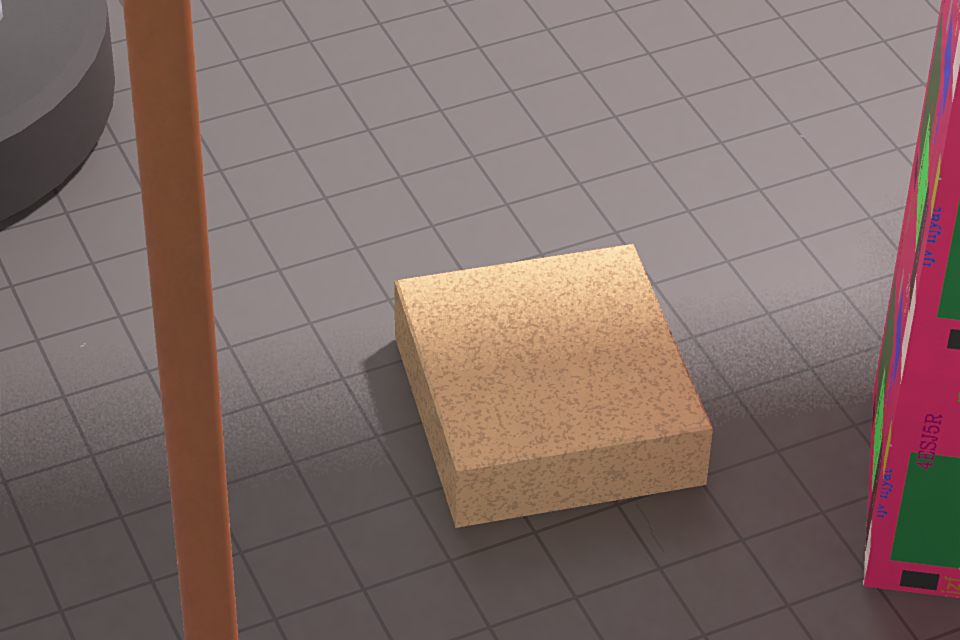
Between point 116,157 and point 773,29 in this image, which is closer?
point 116,157

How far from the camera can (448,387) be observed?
2.133 feet

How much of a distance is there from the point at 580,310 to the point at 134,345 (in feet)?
0.398

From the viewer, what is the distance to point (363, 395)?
67.9cm

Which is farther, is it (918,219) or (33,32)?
(33,32)

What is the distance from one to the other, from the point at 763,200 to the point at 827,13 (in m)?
0.094

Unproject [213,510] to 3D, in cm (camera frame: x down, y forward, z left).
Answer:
(3.2, 43.3, 4.5)

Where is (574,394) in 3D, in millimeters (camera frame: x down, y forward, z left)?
(19, 649, -24)

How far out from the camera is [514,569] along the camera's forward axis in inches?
25.03

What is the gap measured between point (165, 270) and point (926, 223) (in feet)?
0.729

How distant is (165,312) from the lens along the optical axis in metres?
0.401

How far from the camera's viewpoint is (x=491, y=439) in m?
0.637

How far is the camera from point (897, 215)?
73.5 cm

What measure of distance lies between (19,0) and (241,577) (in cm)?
20.6

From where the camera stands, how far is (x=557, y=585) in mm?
632

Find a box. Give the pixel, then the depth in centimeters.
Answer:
[549,385], 65.1 centimeters

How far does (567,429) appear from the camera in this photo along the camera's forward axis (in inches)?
25.20

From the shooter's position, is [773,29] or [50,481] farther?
[773,29]
